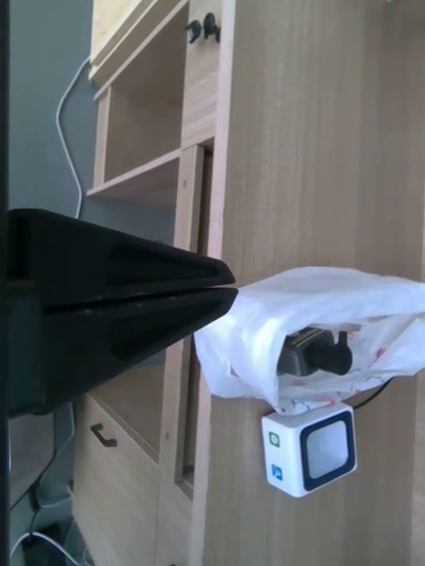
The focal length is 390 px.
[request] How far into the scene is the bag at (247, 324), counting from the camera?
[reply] 0.386 meters
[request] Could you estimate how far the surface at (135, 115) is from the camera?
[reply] 0.996 meters
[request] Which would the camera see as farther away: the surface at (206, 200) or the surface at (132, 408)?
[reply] The surface at (132, 408)
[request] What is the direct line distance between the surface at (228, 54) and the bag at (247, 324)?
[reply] 0.339 meters
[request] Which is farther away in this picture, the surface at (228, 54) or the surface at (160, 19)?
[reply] The surface at (160, 19)
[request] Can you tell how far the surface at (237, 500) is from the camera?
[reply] 0.520 meters
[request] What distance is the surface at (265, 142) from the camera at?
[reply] 0.499 meters
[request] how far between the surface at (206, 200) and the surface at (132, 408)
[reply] 0.510 meters
